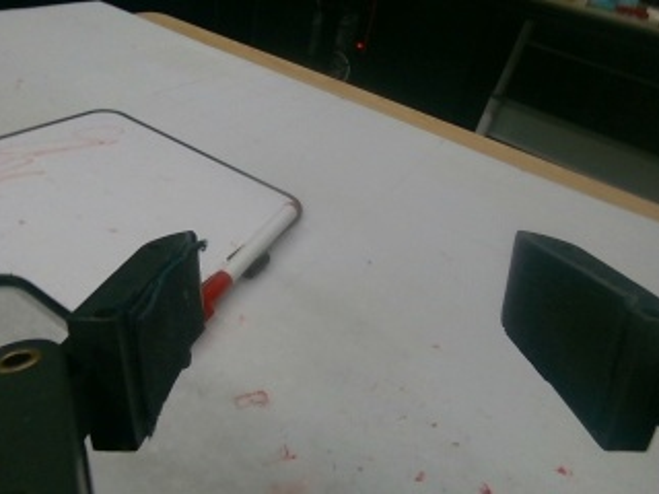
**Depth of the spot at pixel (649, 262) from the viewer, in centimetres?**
34.2 cm

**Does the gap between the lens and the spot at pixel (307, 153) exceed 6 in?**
yes

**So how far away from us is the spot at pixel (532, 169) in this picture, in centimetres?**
47.2 cm

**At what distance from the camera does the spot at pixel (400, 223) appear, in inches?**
12.5 in

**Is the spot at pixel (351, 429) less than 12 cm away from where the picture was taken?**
no

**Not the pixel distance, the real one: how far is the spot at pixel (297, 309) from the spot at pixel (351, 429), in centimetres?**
6.9 cm

